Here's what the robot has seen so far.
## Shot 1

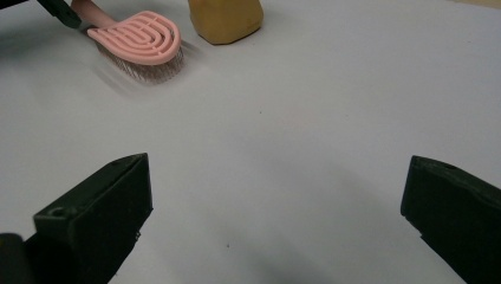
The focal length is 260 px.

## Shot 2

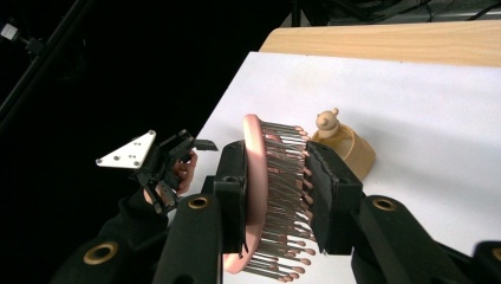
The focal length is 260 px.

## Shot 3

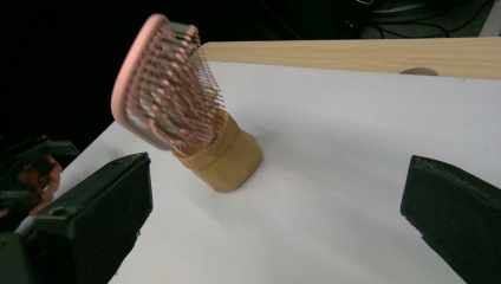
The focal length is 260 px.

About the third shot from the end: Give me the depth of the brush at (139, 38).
The brush at (139, 38) appears at a camera distance of 25.9 cm.

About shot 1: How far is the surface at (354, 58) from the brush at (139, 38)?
In the real scene, the surface at (354, 58) and the brush at (139, 38) are separated by 21.7 cm, point to point.

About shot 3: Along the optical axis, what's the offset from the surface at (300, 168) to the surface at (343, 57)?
The additional distance from the camera to the surface at (343, 57), beyond the surface at (300, 168), is 12.1 cm.

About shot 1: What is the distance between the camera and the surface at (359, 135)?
The surface at (359, 135) sits 18.9 cm from the camera.

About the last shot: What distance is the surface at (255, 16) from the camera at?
Looking through the camera, the surface at (255, 16) is about 142.5 cm away.

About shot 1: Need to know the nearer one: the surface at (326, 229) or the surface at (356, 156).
From the camera's viewpoint, the closer of the surface at (326, 229) and the surface at (356, 156) is the surface at (326, 229).

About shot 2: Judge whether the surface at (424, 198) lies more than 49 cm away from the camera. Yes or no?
No.

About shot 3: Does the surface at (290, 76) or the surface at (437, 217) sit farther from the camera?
Of the surface at (290, 76) and the surface at (437, 217), the one farther from the camera is the surface at (290, 76).

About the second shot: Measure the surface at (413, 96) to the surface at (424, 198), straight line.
Taking depth into account, the surface at (413, 96) and the surface at (424, 198) are 15.4 cm apart.

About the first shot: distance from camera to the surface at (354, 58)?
The surface at (354, 58) sits 25.1 cm from the camera.

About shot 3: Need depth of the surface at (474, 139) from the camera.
Seen from the camera, the surface at (474, 139) lies at a depth of 22.6 cm.

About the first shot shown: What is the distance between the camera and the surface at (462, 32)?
Looking through the camera, the surface at (462, 32) is about 26.0 cm away.

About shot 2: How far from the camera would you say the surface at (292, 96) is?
In camera coordinates, the surface at (292, 96) has a depth of 53.5 cm.

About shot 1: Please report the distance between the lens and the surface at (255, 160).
The surface at (255, 160) is at a depth of 18.5 cm.

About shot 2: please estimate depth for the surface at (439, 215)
From where the picture was taken, the surface at (439, 215) is about 30.0 cm away.

